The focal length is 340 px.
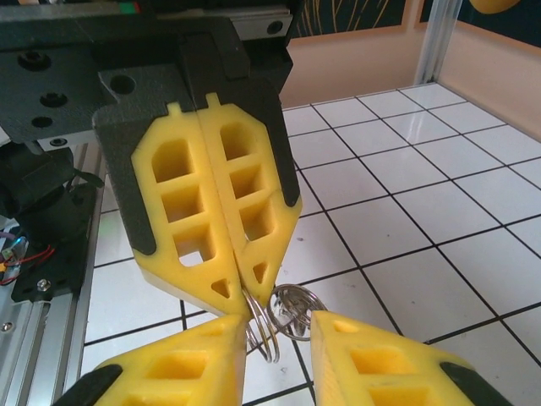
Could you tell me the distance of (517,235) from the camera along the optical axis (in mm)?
403

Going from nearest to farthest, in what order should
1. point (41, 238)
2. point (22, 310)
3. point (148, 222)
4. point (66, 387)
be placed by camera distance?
point (148, 222)
point (66, 387)
point (22, 310)
point (41, 238)

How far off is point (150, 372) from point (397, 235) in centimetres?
39.4

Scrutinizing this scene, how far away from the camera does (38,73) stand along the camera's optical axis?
0.283 feet

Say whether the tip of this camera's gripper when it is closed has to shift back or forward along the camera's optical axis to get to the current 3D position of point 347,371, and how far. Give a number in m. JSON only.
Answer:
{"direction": "back", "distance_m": 0.032}

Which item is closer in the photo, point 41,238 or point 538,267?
point 538,267

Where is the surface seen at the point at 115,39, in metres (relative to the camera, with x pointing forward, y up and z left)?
(0.086, 0.044, 0.040)

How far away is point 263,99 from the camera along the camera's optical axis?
0.099m

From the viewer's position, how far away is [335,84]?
2.463 ft

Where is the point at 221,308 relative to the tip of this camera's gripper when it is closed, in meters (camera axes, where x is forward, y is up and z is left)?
(0.000, 0.006, 0.016)

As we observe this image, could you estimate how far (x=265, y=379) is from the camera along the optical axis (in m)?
0.296

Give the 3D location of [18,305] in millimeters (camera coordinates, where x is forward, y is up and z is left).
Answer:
(362, -109, 276)

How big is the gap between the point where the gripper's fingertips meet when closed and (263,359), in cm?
24.1

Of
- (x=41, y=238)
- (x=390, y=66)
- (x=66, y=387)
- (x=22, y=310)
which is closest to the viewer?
(x=66, y=387)

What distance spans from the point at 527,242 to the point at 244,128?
0.438 meters

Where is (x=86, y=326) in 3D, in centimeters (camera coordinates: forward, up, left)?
(34.1, -12.3, 18.9)

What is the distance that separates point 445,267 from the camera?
0.374 meters

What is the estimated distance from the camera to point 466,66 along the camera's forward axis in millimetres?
710

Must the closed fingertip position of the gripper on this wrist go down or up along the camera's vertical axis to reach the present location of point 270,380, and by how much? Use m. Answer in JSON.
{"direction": "down", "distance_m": 0.120}

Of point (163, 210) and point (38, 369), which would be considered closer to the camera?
point (163, 210)

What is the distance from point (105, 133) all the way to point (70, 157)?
1.183ft

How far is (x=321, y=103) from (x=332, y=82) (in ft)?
0.303

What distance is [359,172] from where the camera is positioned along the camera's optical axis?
51.1 centimetres

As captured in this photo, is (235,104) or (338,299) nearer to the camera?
(235,104)

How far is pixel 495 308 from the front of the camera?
0.334m

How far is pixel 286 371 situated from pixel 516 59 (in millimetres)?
675

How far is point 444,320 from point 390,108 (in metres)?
0.457
